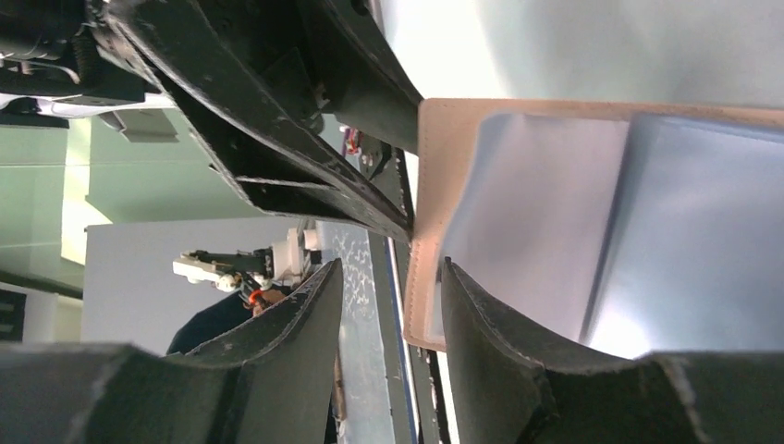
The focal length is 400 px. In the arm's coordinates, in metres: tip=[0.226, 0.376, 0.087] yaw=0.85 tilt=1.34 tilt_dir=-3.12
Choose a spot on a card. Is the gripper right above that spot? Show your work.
Card: at (703, 213)
Going straight down, the gripper lands at: (556, 255)
Gap right in the image ≈ 0.060 m
Gap up in the image ≈ 0.022 m
Image right, in the arm's axes = (cos(yaw), sin(yaw)) = (cos(0.85), sin(0.85)) = (0.660, 0.751)
Image up, in the arm's axes = (-sin(yaw), cos(yaw)) = (-0.751, 0.660)
Move = gap right × image right + gap up × image up = 0.060 × (0.660, 0.751) + 0.022 × (-0.751, 0.660) = (0.023, 0.060) m
Target = tip + move = (0.226, 0.376) + (0.023, 0.060) = (0.249, 0.436) m
Length of the move = √(0.023² + 0.060²) = 0.064 m
Lined up (within 0.02 m)? 0.064 ≥ 0.02, so no
